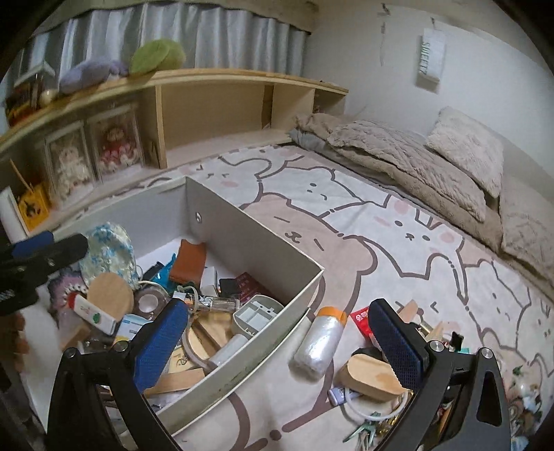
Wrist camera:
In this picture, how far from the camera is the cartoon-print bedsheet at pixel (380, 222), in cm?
49.7 cm
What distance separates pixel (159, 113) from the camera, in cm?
42.1 cm
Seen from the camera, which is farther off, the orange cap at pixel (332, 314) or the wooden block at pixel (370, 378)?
The orange cap
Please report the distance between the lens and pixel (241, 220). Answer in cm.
26.0 cm
